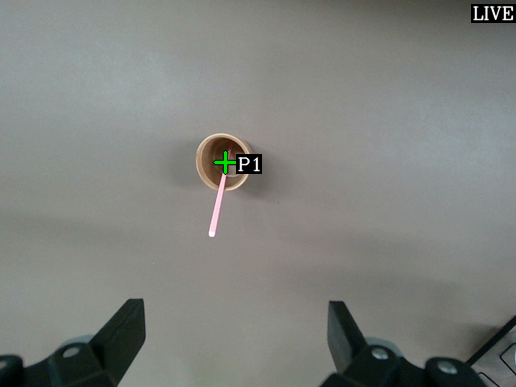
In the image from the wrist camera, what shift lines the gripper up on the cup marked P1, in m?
left 0.043; up 0.072
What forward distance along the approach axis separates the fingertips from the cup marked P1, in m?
0.360
